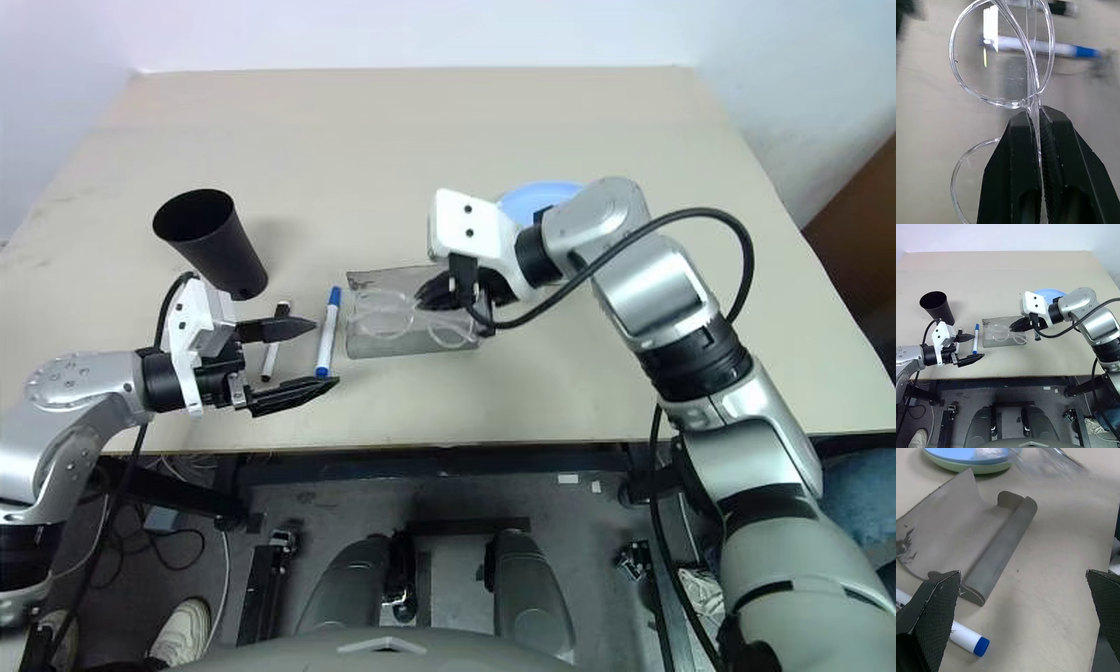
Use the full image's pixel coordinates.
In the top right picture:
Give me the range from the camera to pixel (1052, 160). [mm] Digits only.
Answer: 69
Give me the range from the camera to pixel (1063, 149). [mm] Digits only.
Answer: 68
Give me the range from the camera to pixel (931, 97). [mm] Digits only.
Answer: 223
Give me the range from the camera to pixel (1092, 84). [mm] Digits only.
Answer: 250
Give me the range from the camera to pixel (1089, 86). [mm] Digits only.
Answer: 249
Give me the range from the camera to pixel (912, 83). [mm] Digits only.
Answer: 228
